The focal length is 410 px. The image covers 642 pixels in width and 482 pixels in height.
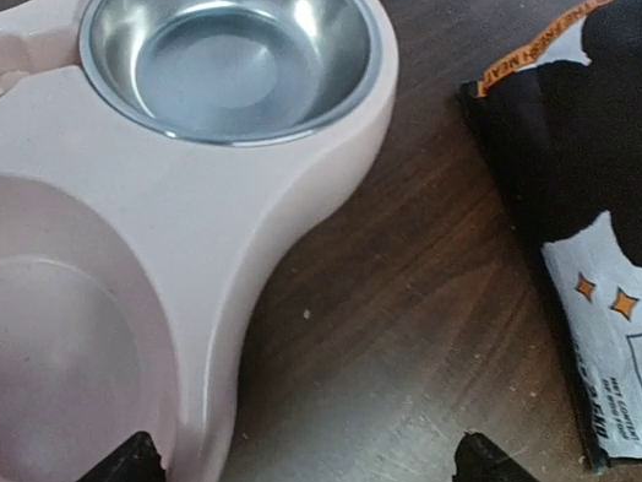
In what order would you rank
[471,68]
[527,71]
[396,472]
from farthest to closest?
[471,68]
[527,71]
[396,472]

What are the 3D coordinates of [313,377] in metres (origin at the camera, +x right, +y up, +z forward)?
(-0.003, -0.055, 0.160)

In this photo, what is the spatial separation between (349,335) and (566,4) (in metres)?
0.426

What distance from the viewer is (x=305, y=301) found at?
0.168 m

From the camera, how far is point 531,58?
0.598ft

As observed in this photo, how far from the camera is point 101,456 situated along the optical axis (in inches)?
4.90

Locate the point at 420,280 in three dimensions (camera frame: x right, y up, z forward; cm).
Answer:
(4.6, -1.8, 18.8)

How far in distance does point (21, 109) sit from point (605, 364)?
0.869 feet

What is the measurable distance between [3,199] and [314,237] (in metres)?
0.123

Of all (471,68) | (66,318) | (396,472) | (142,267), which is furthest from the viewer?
(471,68)

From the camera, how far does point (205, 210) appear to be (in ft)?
0.371

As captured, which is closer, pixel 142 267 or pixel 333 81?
pixel 142 267

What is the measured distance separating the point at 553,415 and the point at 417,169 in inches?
6.15

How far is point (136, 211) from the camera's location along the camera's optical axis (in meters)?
0.107

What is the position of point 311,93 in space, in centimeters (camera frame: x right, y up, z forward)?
(-0.4, 6.4, 17.3)

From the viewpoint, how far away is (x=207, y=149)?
0.118 metres

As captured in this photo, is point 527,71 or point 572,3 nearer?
point 527,71

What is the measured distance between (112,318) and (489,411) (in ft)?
0.578

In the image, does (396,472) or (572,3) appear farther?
(572,3)

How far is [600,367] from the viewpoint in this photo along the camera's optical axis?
0.168 m

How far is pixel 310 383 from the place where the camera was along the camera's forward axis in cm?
15.9

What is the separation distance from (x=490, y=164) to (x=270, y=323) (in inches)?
6.06

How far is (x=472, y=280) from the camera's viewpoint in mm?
197
